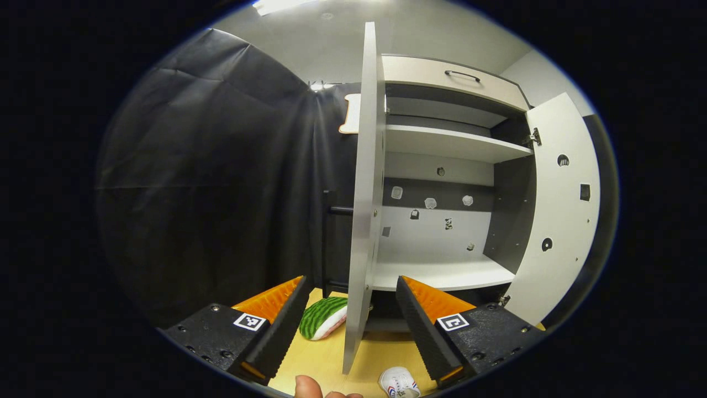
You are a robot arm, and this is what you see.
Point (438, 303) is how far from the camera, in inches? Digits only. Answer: 3.5
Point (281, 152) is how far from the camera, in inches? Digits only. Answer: 28.7
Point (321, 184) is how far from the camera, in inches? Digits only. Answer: 37.2
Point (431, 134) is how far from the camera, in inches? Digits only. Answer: 14.6
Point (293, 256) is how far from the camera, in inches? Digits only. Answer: 33.2
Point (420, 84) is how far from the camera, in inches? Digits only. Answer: 13.6
